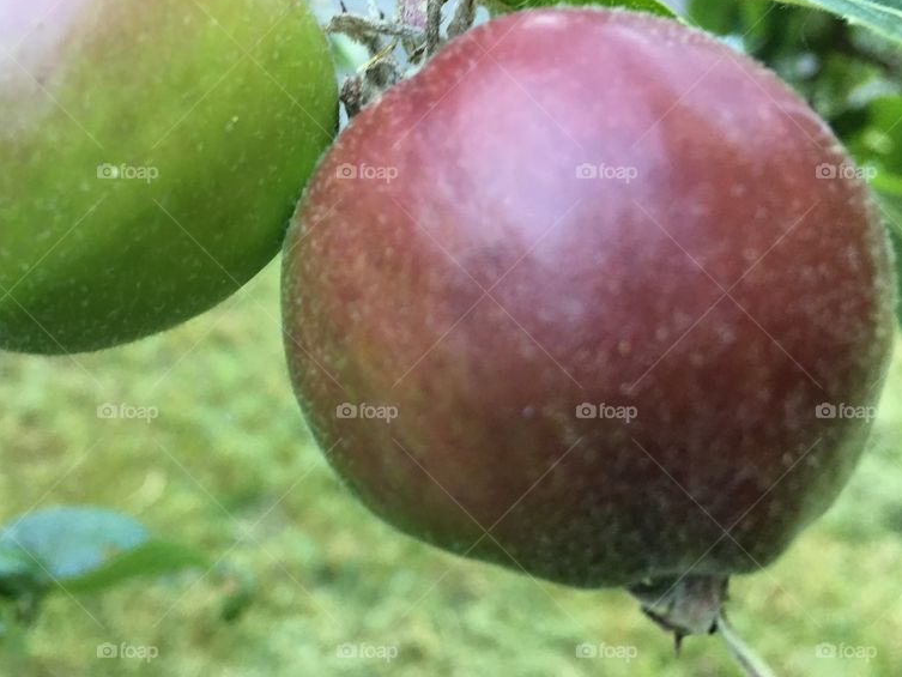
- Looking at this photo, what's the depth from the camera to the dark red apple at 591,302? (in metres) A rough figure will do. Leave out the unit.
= 0.13
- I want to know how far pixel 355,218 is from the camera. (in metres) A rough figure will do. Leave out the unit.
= 0.13
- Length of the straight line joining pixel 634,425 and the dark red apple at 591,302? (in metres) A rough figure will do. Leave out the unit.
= 0.01
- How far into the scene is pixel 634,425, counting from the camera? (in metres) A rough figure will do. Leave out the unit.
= 0.13
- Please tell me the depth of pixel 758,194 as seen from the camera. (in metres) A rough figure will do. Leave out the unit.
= 0.13
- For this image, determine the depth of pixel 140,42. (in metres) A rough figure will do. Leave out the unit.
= 0.13
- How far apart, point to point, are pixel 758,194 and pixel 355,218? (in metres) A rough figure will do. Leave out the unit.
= 0.03
